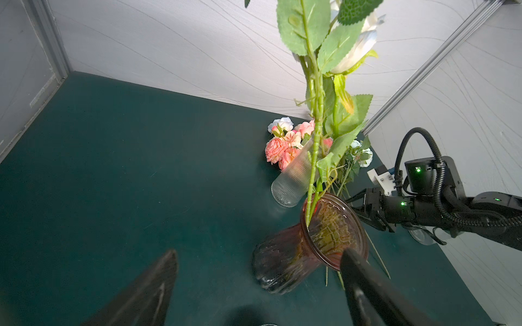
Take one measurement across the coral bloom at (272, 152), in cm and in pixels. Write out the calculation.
True size ≈ 7.2 cm
Edge pixels: (267, 161), (282, 139)
Size in the image = √((282 - 267)² + (161 - 139)²) = 27 px
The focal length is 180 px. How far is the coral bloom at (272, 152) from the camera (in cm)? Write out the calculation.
Distance = focal length × true size / size in the image = 180 × 7.2 / 27 = 48.0 cm
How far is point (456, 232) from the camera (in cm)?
33.1
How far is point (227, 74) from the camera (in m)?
0.604
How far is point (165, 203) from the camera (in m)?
0.388
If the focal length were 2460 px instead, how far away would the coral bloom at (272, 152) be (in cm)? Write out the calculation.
Distance = focal length × true size / size in the image = 2460 × 7.2 / 27 = 656.0 cm
